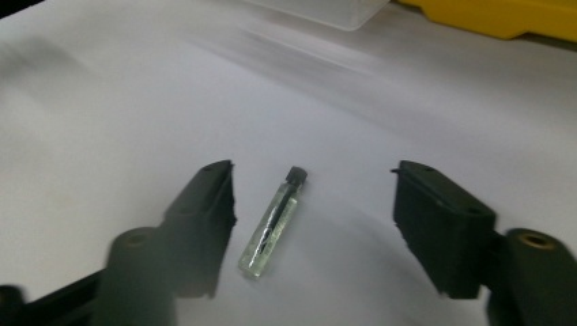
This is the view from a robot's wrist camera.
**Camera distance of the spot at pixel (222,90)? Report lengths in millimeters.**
The depth is 199 millimeters.

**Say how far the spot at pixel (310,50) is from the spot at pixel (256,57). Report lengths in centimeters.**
Best guess: 4.0 centimeters.

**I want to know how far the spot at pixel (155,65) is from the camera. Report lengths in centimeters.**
Depth: 23.2 centimeters.

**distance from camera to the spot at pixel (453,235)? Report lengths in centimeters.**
About 6.9 centimeters from the camera.

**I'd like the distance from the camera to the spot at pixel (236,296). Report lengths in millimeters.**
The camera is 119 millimeters from the spot at pixel (236,296).

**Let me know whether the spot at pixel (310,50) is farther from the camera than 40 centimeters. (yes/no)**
No.

